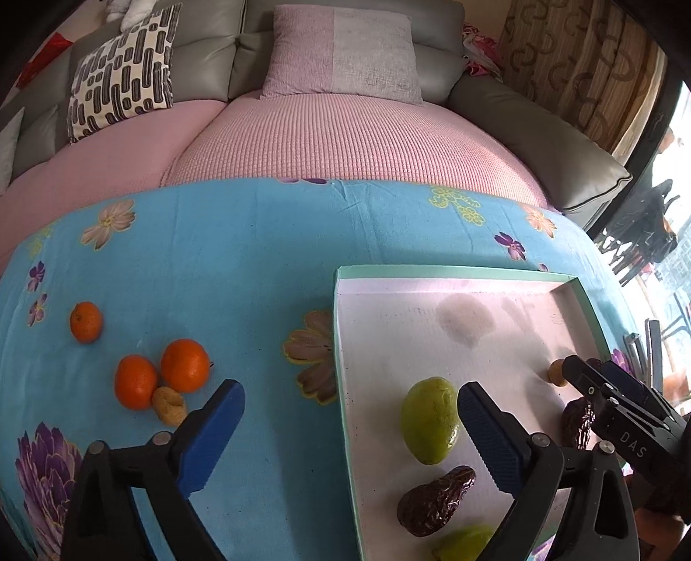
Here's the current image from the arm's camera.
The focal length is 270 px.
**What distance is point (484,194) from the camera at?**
It's roughly 35.4 cm from the lens.

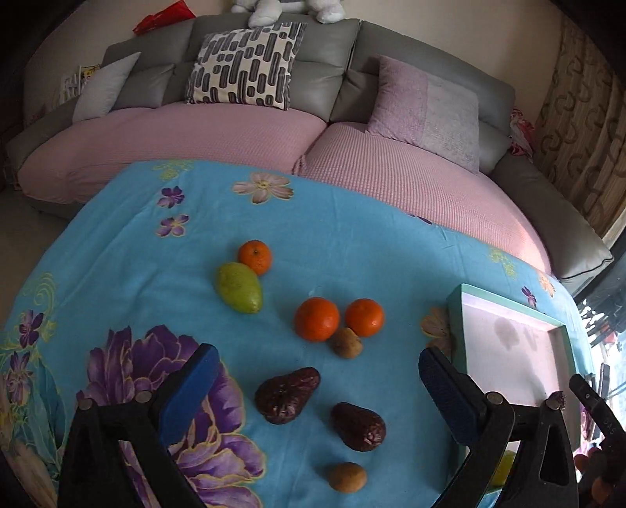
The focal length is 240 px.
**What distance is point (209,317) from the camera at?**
It's roughly 19.8 cm from the lens.

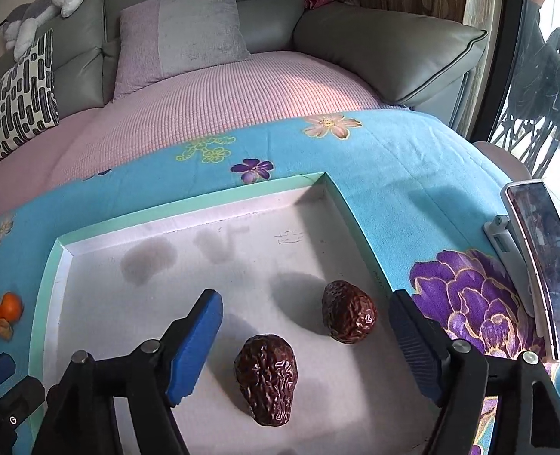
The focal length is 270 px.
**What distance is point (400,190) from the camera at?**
It's roughly 24.8 cm from the lens.

